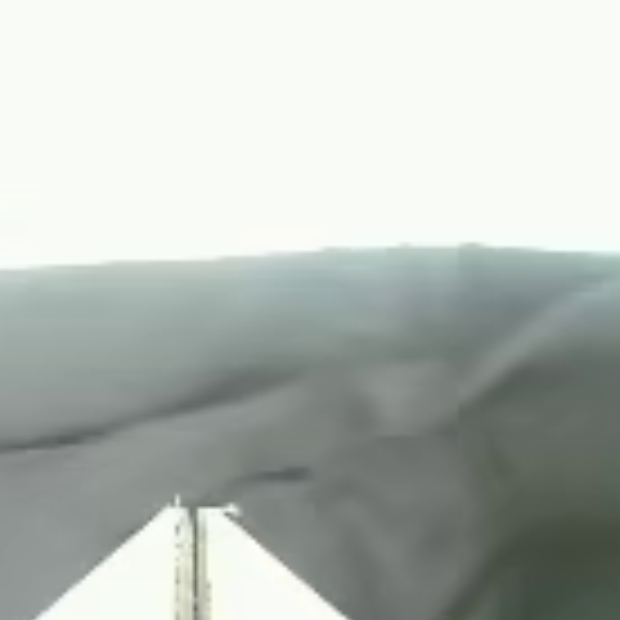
Q1. From the camera's point of view, is the spot at pixel [384, 87] or the spot at pixel [110, 204] farther away? Reply in plain English.
A1. The spot at pixel [384, 87].

Q2. From the camera's point of view, is the spot at pixel [87, 244] or the spot at pixel [334, 110] farther away? Reply in plain English.
A2. The spot at pixel [334, 110].

Q3. What distance separates the spot at pixel [56, 128] from the camera? Reply in plain English.
A3. Somewhere near 35.3 centimeters.

Q4. Please tell me the depth of the spot at pixel [11, 60] as seen from the camera. Reply in plain English.
A4. 34.0 centimeters from the camera.

Q5. What is the Euclidean distance between the spot at pixel [384, 87] and the spot at pixel [119, 24]? Reply in plain English.
A5. Around 11.3 centimeters, point to point.

Q6. Less than 20 centimeters between the lens and the spot at pixel [119, 24]?
A6. No.

